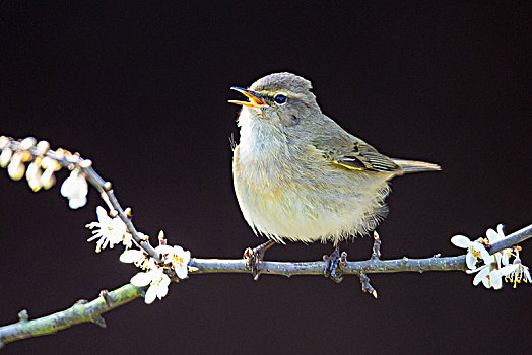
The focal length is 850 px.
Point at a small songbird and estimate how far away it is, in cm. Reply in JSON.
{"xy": [307, 166], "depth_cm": 30.2}
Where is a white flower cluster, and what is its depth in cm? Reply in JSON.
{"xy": [140, 257], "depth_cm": 23.8}
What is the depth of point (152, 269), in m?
0.24
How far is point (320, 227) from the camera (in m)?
0.30
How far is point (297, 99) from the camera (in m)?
0.32
